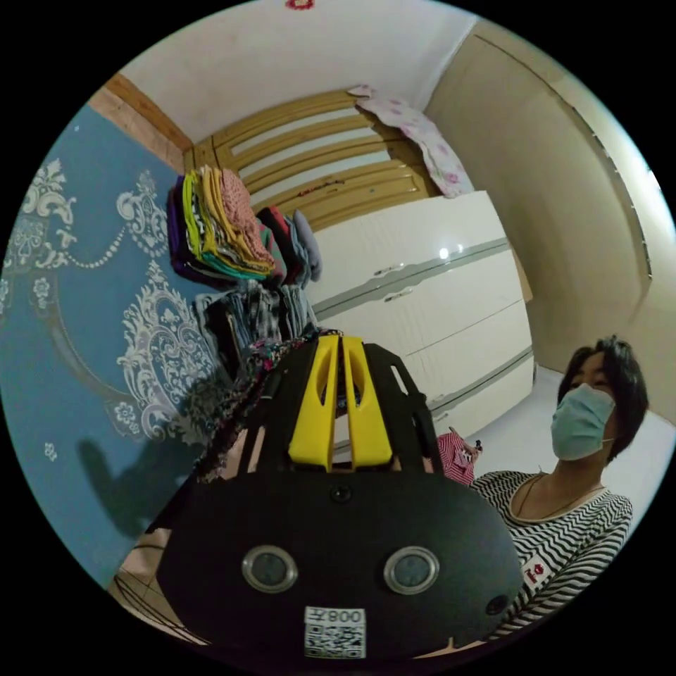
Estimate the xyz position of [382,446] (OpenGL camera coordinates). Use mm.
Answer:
(14, -37, -64)

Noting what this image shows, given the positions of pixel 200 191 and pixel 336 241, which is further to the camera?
pixel 336 241

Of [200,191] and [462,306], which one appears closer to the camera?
[200,191]

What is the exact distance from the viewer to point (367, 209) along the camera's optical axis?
1539 mm

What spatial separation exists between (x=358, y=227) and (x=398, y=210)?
0.41 meters

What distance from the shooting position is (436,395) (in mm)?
1782

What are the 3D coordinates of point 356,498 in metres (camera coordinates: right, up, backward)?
(0.004, -0.044, -0.046)

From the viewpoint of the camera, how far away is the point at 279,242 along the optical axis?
1.05m

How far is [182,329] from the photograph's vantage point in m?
0.47

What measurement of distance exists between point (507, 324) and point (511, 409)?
1.23 m

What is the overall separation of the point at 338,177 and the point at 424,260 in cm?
114.5

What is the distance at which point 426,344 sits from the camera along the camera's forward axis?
1.68m

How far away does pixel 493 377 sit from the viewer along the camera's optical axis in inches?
71.09

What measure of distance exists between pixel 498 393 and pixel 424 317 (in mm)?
1407

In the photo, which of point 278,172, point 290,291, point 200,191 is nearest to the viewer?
point 200,191

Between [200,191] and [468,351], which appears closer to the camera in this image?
[200,191]

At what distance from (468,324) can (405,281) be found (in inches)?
30.54

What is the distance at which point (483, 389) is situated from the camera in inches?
71.67

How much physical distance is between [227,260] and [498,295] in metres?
2.28

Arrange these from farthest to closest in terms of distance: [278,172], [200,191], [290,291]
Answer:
[278,172] → [290,291] → [200,191]

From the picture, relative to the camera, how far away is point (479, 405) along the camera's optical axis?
1.85 m

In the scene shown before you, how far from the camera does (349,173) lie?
58.42 inches

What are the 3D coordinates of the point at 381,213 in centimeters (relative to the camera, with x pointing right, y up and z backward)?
(34.3, 112.6, -147.7)
